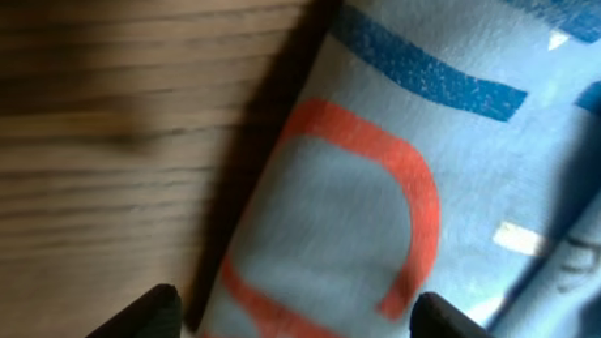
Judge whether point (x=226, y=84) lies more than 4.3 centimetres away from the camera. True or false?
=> True.
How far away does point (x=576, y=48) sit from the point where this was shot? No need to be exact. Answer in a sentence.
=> The depth of point (x=576, y=48) is 9 centimetres.
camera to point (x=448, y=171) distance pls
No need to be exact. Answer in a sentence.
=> The camera sees point (x=448, y=171) at a depth of 11 centimetres.
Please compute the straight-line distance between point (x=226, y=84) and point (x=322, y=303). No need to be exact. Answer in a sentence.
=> In the real scene, point (x=226, y=84) and point (x=322, y=303) are separated by 6 centimetres, point to point.
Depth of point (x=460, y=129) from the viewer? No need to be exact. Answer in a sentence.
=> Point (x=460, y=129) has a depth from the camera of 10 centimetres.
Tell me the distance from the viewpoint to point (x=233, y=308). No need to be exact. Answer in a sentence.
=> Point (x=233, y=308) lies at roughly 12 centimetres from the camera.
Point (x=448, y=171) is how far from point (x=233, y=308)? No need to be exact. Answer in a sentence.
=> Taking depth into account, point (x=233, y=308) and point (x=448, y=171) are 7 centimetres apart.
